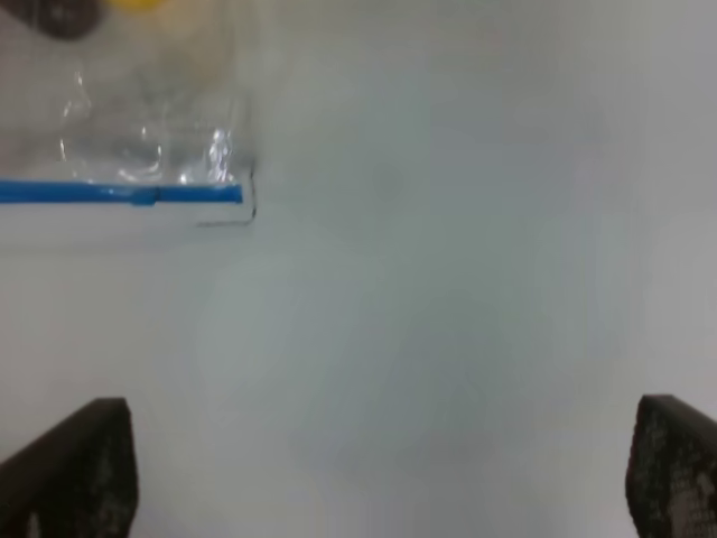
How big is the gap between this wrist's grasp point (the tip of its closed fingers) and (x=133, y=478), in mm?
45

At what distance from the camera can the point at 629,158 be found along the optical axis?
0.349 metres

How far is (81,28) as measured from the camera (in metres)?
0.415

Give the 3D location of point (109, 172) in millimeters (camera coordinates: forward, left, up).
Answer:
(403, 146, 60)

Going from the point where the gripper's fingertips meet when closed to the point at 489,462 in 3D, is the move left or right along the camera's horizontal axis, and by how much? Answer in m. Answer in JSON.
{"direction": "right", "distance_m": 0.060}

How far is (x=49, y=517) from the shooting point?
0.092 metres

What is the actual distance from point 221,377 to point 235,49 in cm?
19.3

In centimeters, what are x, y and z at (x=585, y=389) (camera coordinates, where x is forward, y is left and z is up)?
(33.0, -11.1, -5.6)

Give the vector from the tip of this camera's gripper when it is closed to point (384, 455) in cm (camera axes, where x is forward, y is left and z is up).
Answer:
(22.1, -1.0, -6.1)

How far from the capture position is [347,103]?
0.384 meters

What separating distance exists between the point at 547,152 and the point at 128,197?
0.759 ft

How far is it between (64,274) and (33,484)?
334 millimetres

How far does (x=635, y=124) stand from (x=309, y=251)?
18.3 cm

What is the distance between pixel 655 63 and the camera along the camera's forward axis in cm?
35.7

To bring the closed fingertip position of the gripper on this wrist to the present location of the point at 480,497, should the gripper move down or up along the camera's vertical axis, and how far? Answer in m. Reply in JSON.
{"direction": "down", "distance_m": 0.078}

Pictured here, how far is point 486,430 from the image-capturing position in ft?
1.096

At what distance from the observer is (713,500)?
0.312 feet

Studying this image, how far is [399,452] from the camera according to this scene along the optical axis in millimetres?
340

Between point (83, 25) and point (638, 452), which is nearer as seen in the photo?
point (638, 452)

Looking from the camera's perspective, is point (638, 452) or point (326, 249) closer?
point (638, 452)

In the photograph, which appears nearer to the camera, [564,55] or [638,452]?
[638,452]

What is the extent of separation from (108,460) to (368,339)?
25.0 centimetres

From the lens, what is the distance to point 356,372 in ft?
1.154

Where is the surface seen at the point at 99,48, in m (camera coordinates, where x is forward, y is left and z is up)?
(0.416, 0.157, 0.137)

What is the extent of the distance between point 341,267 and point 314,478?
11.0 centimetres
